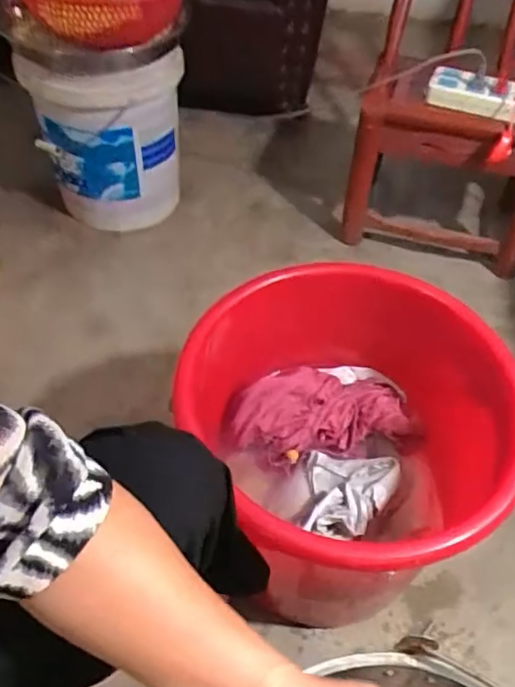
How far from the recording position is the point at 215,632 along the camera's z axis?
1.145 feet

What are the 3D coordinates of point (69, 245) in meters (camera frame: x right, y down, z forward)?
(-0.384, -0.200, 1.271)

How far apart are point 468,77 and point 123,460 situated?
99.8cm

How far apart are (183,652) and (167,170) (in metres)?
1.009

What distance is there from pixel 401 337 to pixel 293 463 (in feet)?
0.699

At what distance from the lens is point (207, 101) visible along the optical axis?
152.3cm

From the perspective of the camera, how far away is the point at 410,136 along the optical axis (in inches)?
43.57

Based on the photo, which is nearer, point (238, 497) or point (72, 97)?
point (238, 497)

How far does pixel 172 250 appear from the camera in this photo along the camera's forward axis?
128.4 centimetres

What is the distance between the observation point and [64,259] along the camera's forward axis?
4.136 ft

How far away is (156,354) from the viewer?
3.494 feet

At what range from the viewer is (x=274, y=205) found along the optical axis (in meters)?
1.338

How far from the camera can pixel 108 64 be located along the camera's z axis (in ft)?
3.212

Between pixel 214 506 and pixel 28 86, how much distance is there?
904mm

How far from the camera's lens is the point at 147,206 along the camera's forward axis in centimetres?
123.2

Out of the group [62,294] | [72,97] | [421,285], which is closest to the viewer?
[421,285]

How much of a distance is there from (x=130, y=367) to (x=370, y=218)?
0.586 m

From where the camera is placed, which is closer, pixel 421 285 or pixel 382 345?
pixel 421 285

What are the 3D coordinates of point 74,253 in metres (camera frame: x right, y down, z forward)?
(-0.371, -0.182, 1.260)

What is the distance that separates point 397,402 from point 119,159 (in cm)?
68.4

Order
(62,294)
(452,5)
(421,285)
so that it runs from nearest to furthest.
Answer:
(421,285) < (62,294) < (452,5)

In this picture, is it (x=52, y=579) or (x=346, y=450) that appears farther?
(x=346, y=450)

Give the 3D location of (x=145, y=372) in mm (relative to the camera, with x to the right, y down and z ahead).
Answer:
(-198, 51, 1082)
